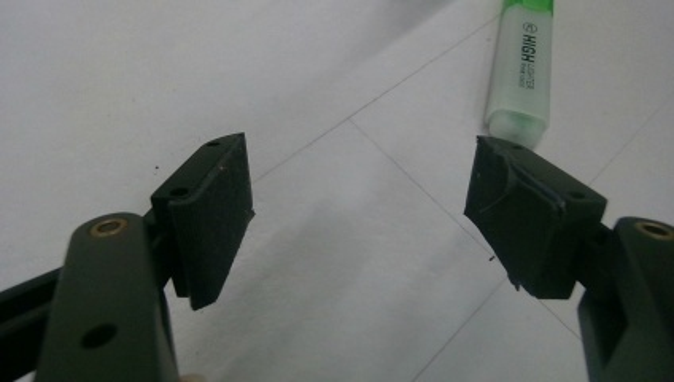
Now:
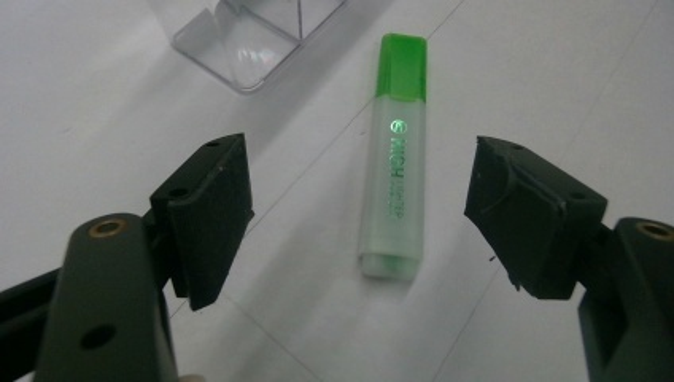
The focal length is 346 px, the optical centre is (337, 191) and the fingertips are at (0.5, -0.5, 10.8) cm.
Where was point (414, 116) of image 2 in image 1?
[543, 24]
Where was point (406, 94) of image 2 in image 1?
[537, 5]
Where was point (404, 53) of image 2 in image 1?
out of view
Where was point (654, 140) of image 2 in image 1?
out of view
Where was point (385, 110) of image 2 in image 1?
[516, 17]
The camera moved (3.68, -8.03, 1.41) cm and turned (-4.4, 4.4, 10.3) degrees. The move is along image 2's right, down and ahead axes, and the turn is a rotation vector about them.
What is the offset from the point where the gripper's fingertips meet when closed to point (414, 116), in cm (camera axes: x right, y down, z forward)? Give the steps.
Match in image 1: (543, 24)
Lens distortion: small
With the camera's turn undone = (543, 24) rotated by (4.4, -4.4, -10.3) degrees = (482, -35)
Parallax in y = -35 - 116 = -151 px
Pixels from centre = -35 - 191 = -226 px
Depth = (focal length · move down - pixels from centre · move ahead) / parallax = (346 · (-8.03) - (-226) · 1.41) / (-151) = (-2778.38 - (-318.66)) / (-151) = -2459.72 / (-151) = 16.3 cm
Right of the camera = (x - centre x) · depth / focal length = (414 - 337) · 16.3 / 346 = 3.6 cm
Down from the camera = (y - centre y) · depth / focal length = (116 - 191) · 16.3 / 346 = -3.5 cm
From the fingertips = (right, down, depth) - fingertips = (3.6, -3.5, 16.3) - (0.5, -0.5, 10.8) = (3.1, -3.0, 5.5) cm
Would closing now pinch that exact spot? no
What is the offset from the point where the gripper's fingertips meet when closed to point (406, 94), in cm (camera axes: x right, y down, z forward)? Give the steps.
Match in image 1: (537, 5)
Lens distortion: small
With the camera's turn undone = (537, 5) rotated by (4.4, -4.4, -10.3) degrees = (473, -54)
Parallax in y = -54 - 94 = -148 px
Pixels from centre = -54 - 191 = -245 px
Depth = (focal length · move down - pixels from centre · move ahead) / parallax = (346 · (-8.03) - (-245) · 1.41) / (-148) = (-2778.38 - (-345.45)) / (-148) = -2432.93 / (-148) = 16.4 cm
Right of the camera = (x - centre x) · depth / focal length = (406 - 337) · 16.4 / 346 = 3.3 cm
Down from the camera = (y - centre y) · depth / focal length = (94 - 191) · 16.4 / 346 = -4.6 cm
From the fingertips = (right, down, depth) - fingertips = (3.3, -4.6, 16.4) - (0.5, -0.5, 10.8) = (2.8, -4.1, 5.6) cm
Would closing now pinch that exact spot? no
